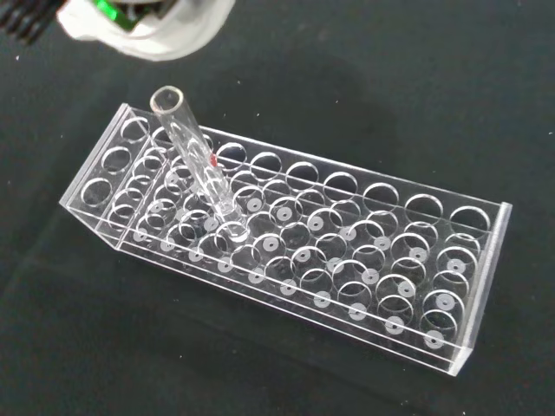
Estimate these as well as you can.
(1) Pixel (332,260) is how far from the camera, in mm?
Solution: 352 mm
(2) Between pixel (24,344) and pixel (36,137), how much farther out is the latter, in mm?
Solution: 87 mm
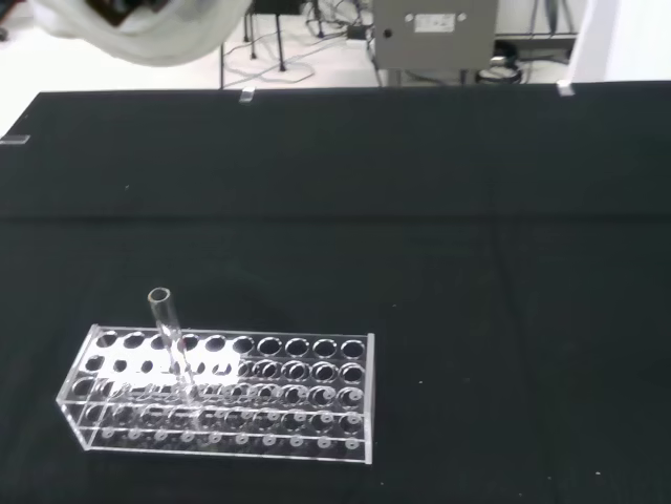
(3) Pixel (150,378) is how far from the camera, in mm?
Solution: 545 mm
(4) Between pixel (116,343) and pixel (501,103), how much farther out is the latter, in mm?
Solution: 422 mm
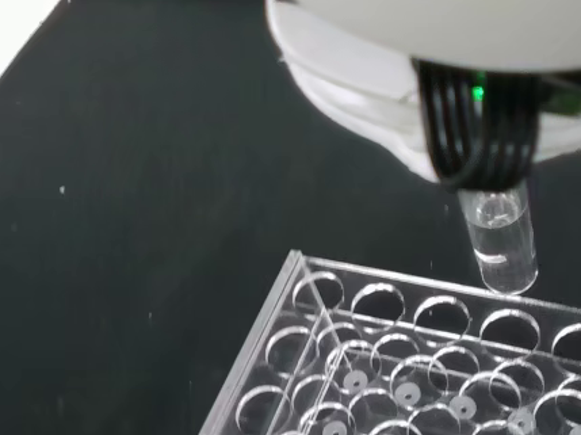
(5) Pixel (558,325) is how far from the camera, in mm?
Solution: 269 mm
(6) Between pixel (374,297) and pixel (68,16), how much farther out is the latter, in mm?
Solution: 269 mm
